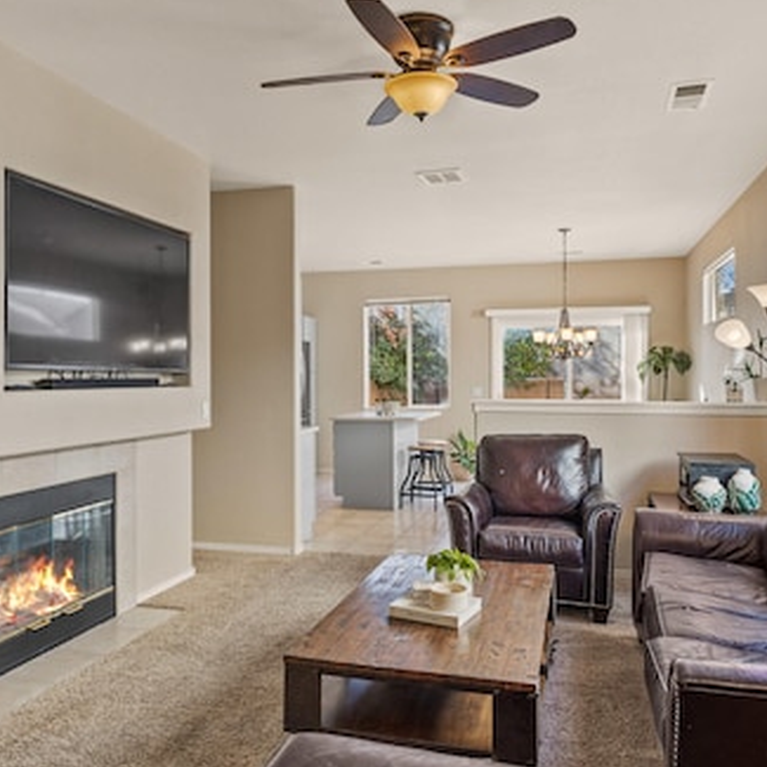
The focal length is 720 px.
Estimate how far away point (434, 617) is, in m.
2.61
